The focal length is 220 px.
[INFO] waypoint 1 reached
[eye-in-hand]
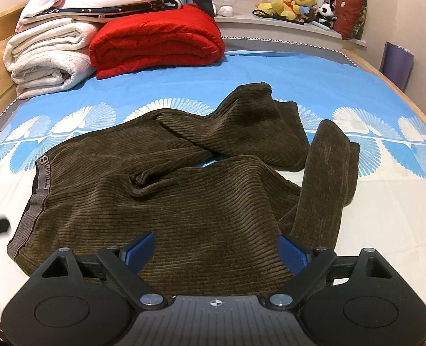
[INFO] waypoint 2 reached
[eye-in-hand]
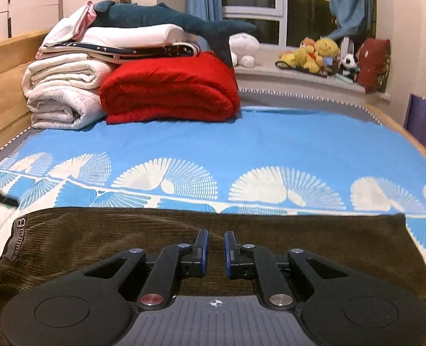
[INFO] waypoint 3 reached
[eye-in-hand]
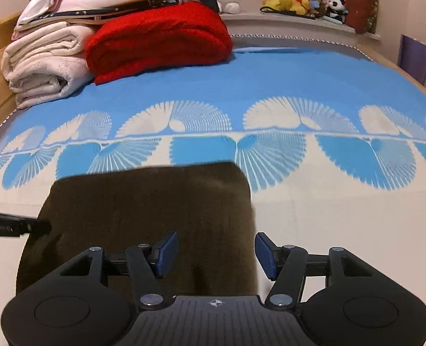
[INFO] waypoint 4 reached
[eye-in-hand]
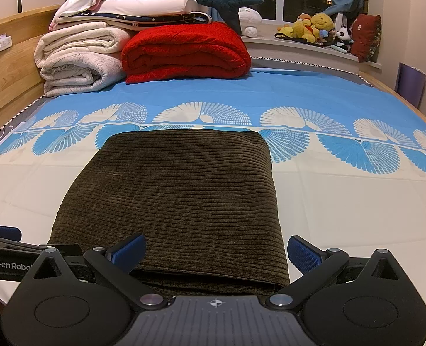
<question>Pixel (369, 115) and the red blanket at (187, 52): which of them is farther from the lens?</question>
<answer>the red blanket at (187, 52)</answer>
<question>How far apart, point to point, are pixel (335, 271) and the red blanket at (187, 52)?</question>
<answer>934 millimeters</answer>
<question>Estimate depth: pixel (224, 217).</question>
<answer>259 millimeters</answer>
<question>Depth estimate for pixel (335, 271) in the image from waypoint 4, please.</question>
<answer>65 millimeters</answer>
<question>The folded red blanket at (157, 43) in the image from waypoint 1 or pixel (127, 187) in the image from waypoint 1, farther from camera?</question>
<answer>the folded red blanket at (157, 43) in the image from waypoint 1</answer>
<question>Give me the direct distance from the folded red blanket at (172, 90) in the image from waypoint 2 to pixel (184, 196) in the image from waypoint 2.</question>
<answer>455 millimeters</answer>
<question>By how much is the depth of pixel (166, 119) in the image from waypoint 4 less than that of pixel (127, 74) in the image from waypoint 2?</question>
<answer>127 millimeters</answer>
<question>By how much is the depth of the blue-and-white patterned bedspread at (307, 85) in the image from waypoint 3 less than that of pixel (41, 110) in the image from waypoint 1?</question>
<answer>124 millimeters</answer>
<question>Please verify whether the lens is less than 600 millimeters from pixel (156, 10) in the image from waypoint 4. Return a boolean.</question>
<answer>false</answer>
